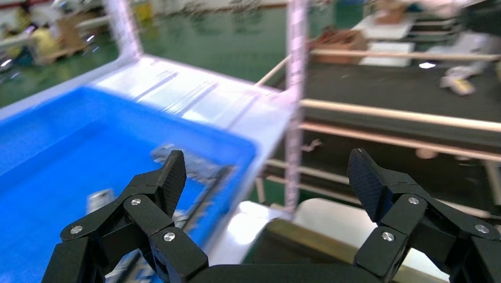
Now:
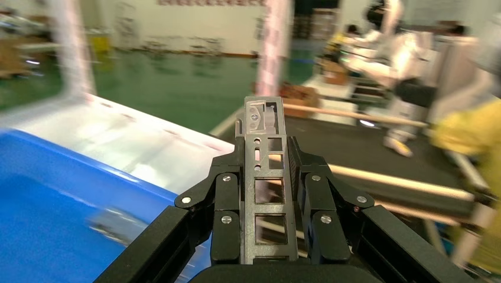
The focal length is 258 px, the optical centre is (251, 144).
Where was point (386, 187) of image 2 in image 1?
[437, 129]
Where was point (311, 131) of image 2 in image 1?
[356, 76]
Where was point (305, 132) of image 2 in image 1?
[347, 78]
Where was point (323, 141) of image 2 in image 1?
[369, 86]
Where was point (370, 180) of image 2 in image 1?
[420, 122]
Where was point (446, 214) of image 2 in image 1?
out of view
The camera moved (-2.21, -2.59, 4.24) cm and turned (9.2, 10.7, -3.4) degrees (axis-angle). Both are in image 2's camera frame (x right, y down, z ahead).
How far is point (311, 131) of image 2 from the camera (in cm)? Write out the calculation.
Match in image 1: (356, 76)
Lens distortion: small
Without the rotation = (356, 76) rotated by (-9.2, -10.7, 3.4) degrees = (304, 126)
Disparity in x = 304 - 311 = -7 px, too small to triangulate
Estimated depth: about 122.2 cm
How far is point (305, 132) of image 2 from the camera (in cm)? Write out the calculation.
Match in image 1: (347, 78)
Lens distortion: small
Without the rotation = (347, 78) rotated by (-9.2, -10.7, 3.4) degrees = (296, 127)
Disparity in x = 296 - 305 = -9 px, too small to triangulate
Estimated depth: about 120.9 cm
